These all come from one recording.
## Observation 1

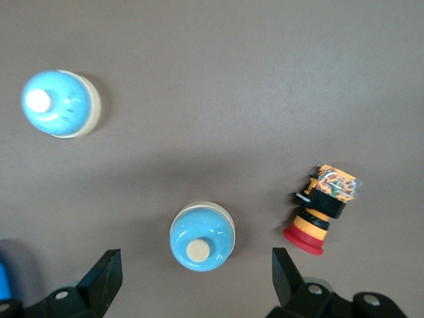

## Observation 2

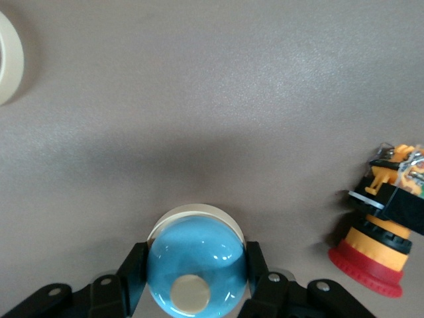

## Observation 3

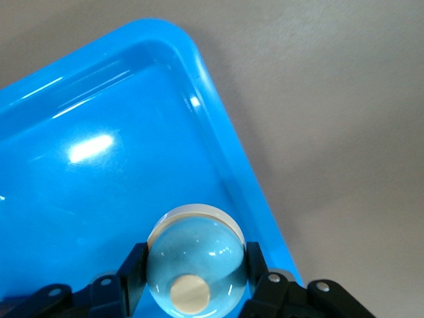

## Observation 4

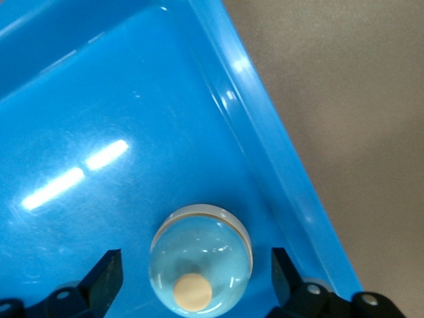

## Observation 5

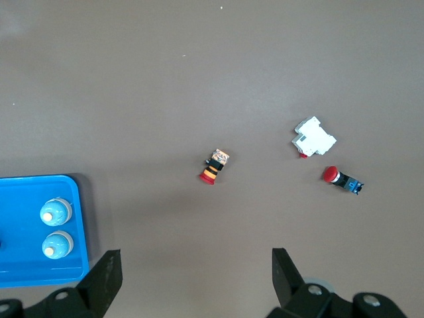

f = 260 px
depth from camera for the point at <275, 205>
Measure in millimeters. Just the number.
598

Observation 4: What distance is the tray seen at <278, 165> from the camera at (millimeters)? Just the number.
129

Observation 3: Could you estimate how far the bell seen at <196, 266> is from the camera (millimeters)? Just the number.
122

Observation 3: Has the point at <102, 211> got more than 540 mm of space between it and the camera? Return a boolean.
False

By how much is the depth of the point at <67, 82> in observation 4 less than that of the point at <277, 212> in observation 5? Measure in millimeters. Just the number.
440

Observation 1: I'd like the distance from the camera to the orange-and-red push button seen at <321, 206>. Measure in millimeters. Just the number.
216

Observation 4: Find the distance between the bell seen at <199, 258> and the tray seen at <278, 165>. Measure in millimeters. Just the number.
61

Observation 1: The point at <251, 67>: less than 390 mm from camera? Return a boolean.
True

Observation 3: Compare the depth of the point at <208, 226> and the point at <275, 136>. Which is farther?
point at <275, 136>

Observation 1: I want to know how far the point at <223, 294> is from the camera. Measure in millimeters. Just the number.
262

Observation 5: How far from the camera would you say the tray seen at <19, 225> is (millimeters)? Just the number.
617

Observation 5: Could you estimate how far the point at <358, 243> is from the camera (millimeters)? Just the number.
605

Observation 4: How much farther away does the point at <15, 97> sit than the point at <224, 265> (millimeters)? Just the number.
35

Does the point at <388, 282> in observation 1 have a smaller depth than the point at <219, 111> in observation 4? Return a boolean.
False

